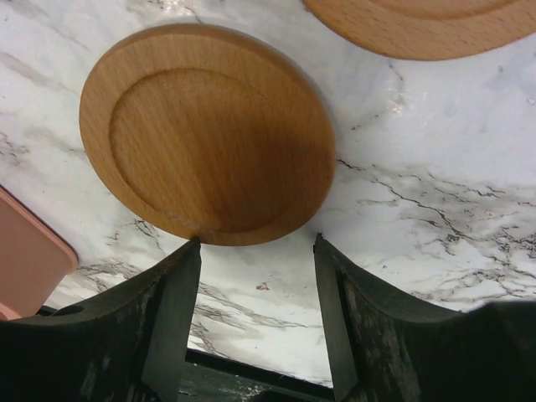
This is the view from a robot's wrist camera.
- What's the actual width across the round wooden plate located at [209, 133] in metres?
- The estimated width of the round wooden plate located at [209, 133] is 0.087 m.
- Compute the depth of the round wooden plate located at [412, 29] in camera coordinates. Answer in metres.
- The camera depth at the round wooden plate located at [412, 29] is 0.083 m.
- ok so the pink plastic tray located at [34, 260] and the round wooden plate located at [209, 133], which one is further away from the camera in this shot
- Of the pink plastic tray located at [34, 260] and the round wooden plate located at [209, 133], the more distant from the viewpoint is the pink plastic tray.
